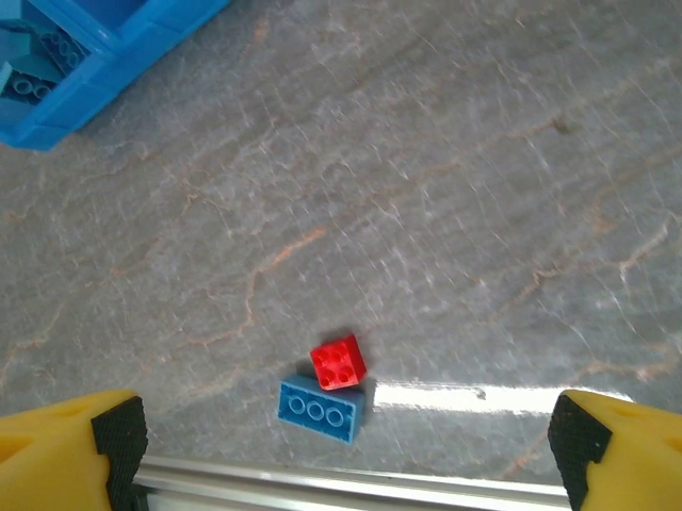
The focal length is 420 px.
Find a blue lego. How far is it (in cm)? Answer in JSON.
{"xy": [333, 414], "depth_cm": 31.3}
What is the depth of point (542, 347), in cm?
26.8
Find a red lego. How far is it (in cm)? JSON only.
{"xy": [337, 361], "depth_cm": 30.4}
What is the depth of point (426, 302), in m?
0.30
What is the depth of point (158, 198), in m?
0.39
